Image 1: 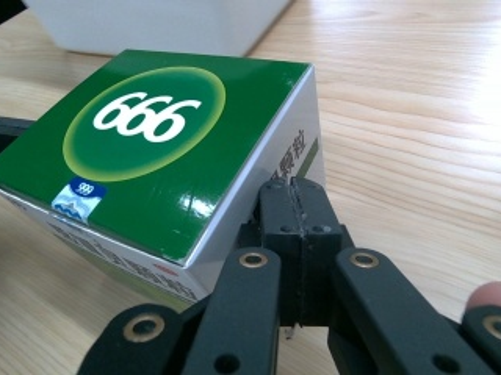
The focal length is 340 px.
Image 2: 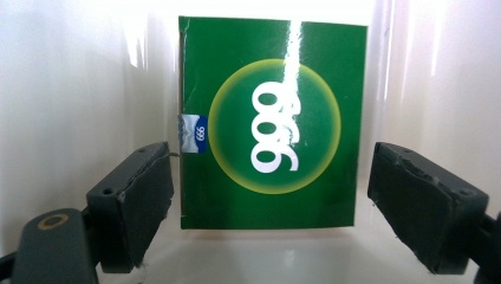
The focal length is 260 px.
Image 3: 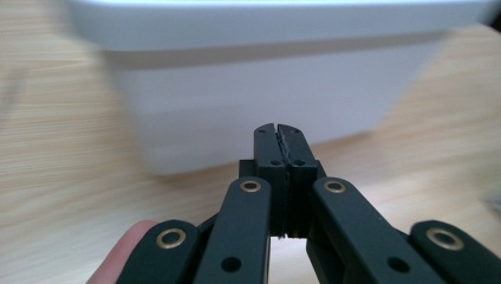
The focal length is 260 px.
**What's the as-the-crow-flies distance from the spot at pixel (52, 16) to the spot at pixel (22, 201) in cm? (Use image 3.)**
Approx. 25.7 centimetres.

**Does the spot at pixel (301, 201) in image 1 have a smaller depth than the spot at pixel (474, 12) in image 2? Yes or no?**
Yes.

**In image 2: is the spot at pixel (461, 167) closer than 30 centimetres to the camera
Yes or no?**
Yes.

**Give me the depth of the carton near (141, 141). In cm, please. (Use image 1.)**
Approx. 9.3 centimetres.

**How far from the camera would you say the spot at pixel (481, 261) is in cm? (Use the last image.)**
Approx. 5.0 centimetres.

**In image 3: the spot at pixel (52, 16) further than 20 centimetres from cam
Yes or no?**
Yes.

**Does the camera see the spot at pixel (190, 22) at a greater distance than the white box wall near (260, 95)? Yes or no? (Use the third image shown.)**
No.

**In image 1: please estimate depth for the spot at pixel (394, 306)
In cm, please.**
Approx. 5.7 centimetres.

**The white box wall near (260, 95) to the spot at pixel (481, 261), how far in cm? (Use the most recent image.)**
Approx. 12.2 centimetres.

